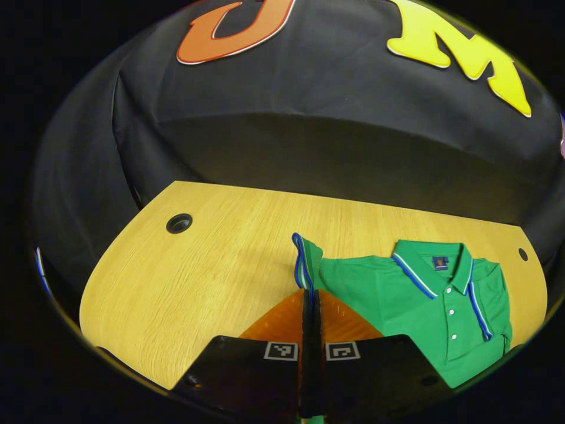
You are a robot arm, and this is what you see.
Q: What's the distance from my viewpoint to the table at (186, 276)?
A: 22.3 cm
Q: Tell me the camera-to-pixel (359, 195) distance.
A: 35.2 cm
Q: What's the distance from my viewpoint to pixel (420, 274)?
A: 19.8 cm
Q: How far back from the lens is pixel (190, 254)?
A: 25.6 cm
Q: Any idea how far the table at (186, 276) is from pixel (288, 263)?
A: 14.5 cm
